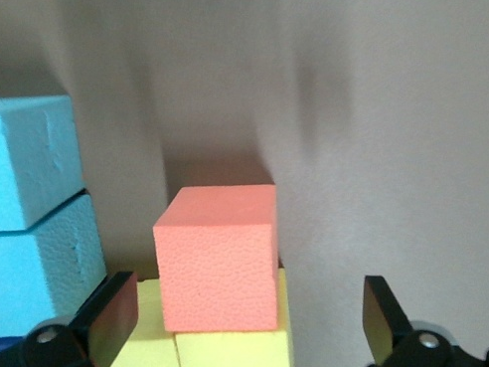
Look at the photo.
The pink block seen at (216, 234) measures 0.056 m across.
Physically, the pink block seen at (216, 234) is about 0.079 m in length.
